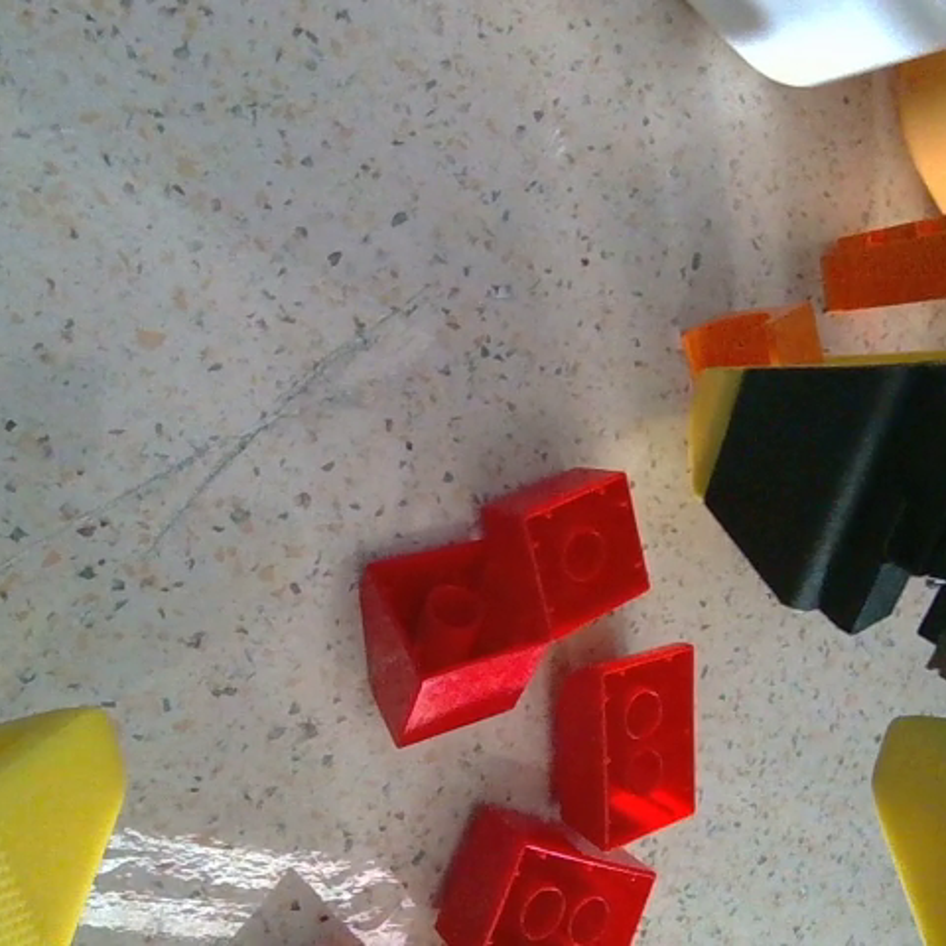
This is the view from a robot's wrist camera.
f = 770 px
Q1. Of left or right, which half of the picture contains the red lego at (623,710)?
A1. right

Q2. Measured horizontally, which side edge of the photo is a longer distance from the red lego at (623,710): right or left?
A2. left

